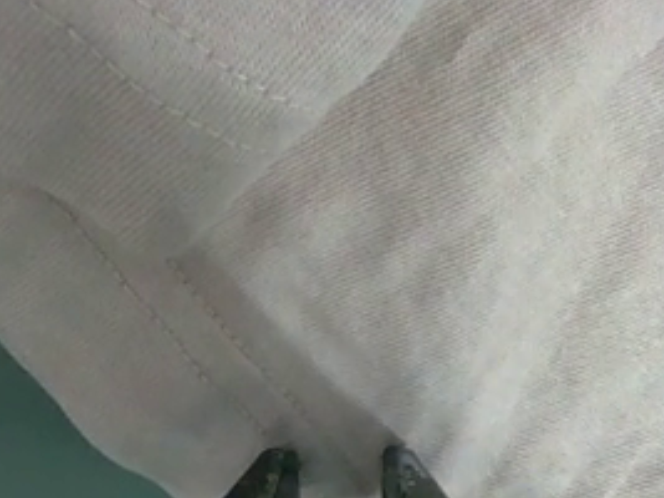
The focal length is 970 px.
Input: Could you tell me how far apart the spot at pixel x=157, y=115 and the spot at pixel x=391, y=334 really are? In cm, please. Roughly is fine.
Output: 5 centimeters
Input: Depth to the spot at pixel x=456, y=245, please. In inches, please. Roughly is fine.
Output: 5 inches
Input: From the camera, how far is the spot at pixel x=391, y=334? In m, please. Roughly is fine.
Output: 0.14 meters
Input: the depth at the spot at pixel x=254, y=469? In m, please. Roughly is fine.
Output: 0.13 meters
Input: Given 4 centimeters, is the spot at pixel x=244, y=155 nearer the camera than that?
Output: no
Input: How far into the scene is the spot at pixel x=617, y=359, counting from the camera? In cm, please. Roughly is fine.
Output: 14 centimeters
